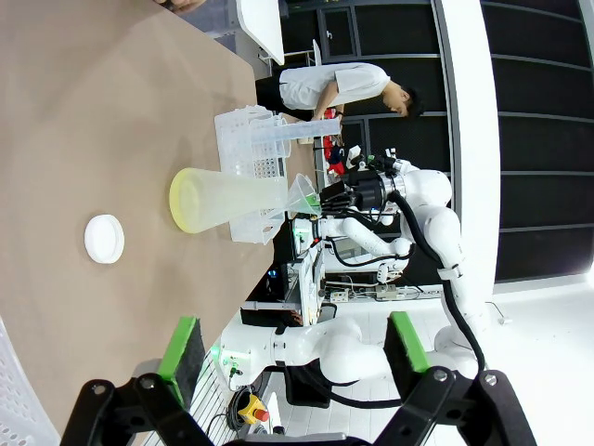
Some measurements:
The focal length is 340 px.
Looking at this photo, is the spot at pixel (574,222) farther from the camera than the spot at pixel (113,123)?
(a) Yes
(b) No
a
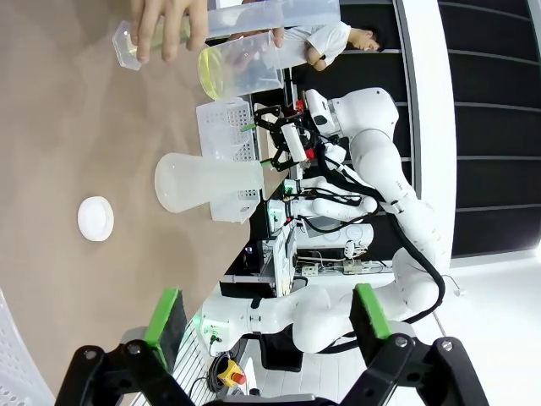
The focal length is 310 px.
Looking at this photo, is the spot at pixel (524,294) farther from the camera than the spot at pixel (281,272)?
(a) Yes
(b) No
a
